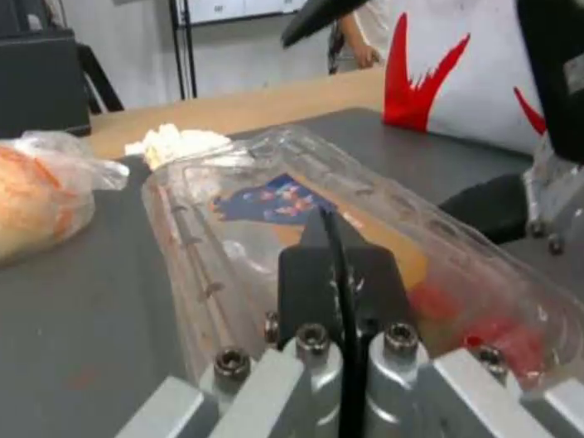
Q1. Of the two, point (382, 113) and point (138, 21), which is closest to the camera?
A1. point (382, 113)

Q2. Estimate the true distance between point (382, 113) and point (119, 232). Give it in centimetres.
A2. 35.5 cm

Q3. Report the depth difference of point (119, 232) with respect to point (171, 433). Give it in centimetres.
A3. 19.2 cm

